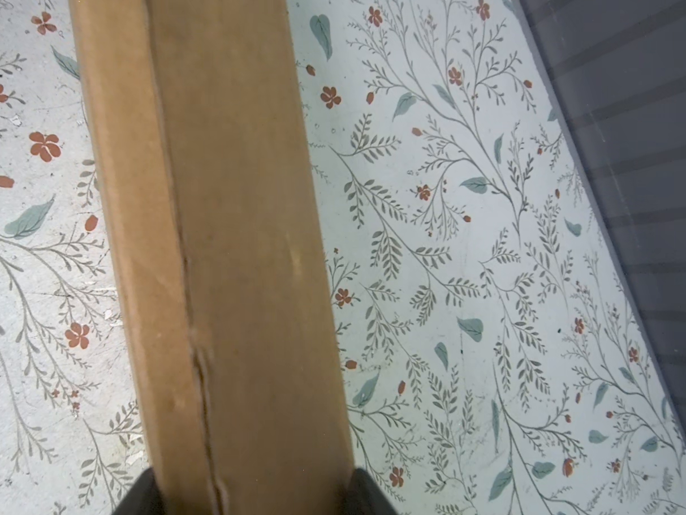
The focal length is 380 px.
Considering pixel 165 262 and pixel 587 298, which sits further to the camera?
pixel 587 298

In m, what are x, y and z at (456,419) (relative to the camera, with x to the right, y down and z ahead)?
(0.090, 0.128, 0.347)

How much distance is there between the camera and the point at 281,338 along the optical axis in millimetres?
82

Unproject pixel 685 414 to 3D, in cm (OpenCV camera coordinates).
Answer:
(39.9, 17.9, 56.3)

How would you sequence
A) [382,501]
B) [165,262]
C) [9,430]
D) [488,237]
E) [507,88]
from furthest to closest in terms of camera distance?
[507,88] > [488,237] > [9,430] > [382,501] > [165,262]

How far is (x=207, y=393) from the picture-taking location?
6.4cm

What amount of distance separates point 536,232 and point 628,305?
158 mm

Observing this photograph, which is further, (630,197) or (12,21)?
(630,197)

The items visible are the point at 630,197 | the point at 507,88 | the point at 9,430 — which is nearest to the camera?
the point at 9,430

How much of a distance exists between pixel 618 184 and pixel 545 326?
0.182 metres

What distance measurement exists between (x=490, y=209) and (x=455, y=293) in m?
0.083

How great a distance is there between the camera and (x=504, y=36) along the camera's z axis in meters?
0.413

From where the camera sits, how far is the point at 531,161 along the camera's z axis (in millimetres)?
422

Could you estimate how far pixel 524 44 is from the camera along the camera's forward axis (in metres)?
0.430

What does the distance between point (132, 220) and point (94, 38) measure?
32mm

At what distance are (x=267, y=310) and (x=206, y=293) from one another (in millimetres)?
16

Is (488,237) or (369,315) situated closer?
(369,315)

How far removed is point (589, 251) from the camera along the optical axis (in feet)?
1.514

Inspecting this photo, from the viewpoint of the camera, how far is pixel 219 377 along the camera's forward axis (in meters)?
0.066

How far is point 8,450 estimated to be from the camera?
0.554ft

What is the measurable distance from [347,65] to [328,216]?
11.4 centimetres

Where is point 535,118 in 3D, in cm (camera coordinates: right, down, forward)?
(17.9, -12.6, 43.0)

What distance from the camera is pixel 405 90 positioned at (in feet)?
1.124
